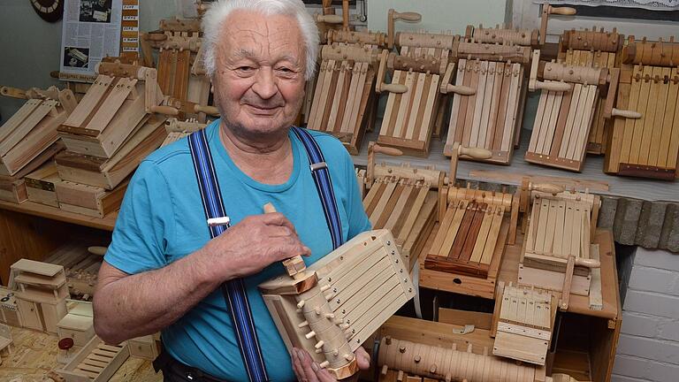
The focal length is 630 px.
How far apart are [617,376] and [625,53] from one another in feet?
6.21

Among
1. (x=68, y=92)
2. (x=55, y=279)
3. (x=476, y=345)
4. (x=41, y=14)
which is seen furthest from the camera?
(x=41, y=14)

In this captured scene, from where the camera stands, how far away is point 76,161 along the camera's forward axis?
3824 mm

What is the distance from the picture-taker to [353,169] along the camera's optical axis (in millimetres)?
2254

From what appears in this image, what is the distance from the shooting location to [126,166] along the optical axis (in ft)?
12.8

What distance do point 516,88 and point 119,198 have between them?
2535 millimetres

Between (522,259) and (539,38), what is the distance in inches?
65.4

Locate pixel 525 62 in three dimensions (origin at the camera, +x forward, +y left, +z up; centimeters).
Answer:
(388, -114, 79)

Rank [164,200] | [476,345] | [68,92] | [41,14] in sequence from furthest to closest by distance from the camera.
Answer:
[41,14] > [68,92] > [476,345] > [164,200]

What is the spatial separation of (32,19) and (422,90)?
12.9 ft

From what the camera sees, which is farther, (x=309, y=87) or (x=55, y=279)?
(x=309, y=87)

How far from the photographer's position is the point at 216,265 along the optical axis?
165cm

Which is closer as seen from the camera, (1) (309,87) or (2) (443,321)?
(2) (443,321)

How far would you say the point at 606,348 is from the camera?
2.99 m

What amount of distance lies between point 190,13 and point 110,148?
73.6 inches

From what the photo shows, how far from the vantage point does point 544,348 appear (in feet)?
8.13

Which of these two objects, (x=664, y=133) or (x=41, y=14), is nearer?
(x=664, y=133)

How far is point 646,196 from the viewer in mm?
3402

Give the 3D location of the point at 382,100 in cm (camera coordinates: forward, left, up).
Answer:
(474, -32, 68)

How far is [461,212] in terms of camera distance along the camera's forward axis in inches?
132

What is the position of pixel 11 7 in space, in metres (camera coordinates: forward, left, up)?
(5.89, 3.04, 1.70)

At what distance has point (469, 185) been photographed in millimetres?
3533

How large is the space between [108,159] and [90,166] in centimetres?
11
